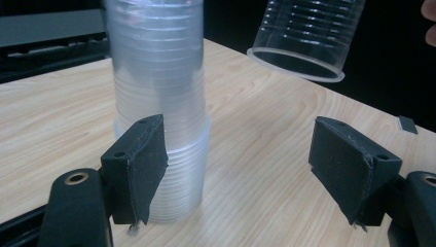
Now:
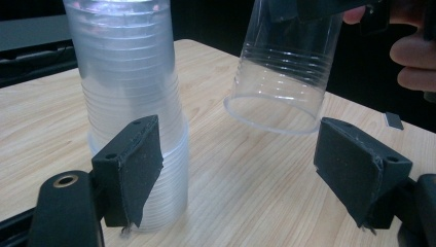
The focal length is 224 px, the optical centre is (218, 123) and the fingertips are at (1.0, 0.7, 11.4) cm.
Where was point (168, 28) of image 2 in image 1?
[199, 22]
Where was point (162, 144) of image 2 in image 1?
[185, 137]
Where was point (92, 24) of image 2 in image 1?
[130, 14]
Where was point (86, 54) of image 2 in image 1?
[122, 43]
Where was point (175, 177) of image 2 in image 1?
[193, 171]
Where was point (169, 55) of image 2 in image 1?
[198, 48]
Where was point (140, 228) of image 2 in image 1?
[156, 220]
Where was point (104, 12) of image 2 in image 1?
[142, 3]
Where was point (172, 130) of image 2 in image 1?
[195, 122]
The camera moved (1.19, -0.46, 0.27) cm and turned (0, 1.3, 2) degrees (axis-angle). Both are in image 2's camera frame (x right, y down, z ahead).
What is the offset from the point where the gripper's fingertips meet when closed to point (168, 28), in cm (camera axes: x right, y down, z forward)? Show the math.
In image 1: (199, 22)
Lens distortion: small
Corrected for the turn = (199, 22) rotated by (0, -1.3, -2) degrees = (190, 23)
Shift in x = 190 - 168 = 22 px
Pixels from centre = 190 - 218 = -28 px
Depth = (focal length · move right - pixels from centre · move ahead) / shift = (224 · 1.19 - (-28) · 0.27) / 22 = (266.56 - (-7.56)) / 22 = 274.12 / 22 = 12.5 cm
Right of the camera = (x - centre x) · depth / focal length = (168 - 218) · 12.5 / 224 = -2.8 cm
Down from the camera = (y - centre y) · depth / focal length = (28 - 123) · 12.5 / 224 = -5.3 cm
Offset = (right, down, depth) - fingertips = (-2.8, -5.3, 12.5) - (1.0, 0.7, 11.4) = (-3.8, -6.0, 1.1) cm
Between the fingers? no
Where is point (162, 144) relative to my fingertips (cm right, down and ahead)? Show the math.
In image 1: (185, 137)
Lens distortion: small
Corrected for the turn = (185, 137) rotated by (0, -1.3, -2) degrees = (180, 138)
Shift in x = 180 - 162 = 18 px
Pixels from centre = 180 - 218 = -38 px
Depth = (focal length · move right - pixels from centre · move ahead) / shift = (224 · 1.19 - (-38) · 0.27) / 18 = (266.56 - (-10.26)) / 18 = 276.82 / 18 = 15.4 cm
Right of the camera = (x - centre x) · depth / focal length = (162 - 218) · 15.4 / 224 = -3.9 cm
Down from the camera = (y - centre y) · depth / focal length = (144 - 123) · 15.4 / 224 = 1.4 cm
Offset = (right, down, depth) - fingertips = (-3.9, 1.4, 15.4) - (1.0, 0.7, 11.4) = (-4.9, 0.7, 4.0) cm
Between the fingers? no
